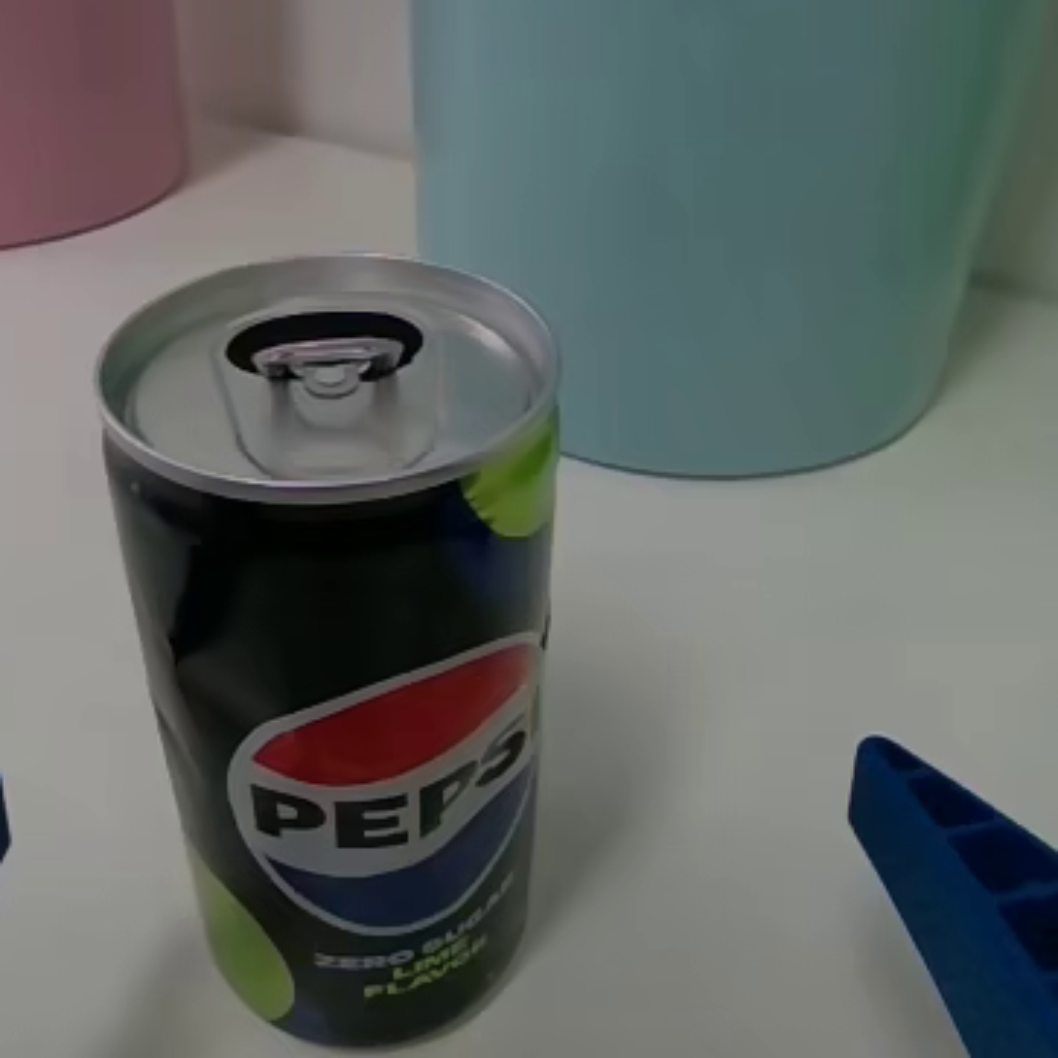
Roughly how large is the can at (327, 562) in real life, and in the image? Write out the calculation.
Real size ≈ 11.0 cm
Edges: (327, 257), (327, 1041)
Size in the image = 1041 − 257 = 784 px
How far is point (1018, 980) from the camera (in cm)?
10.2
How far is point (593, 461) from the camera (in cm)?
28.9
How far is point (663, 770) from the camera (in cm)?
20.9
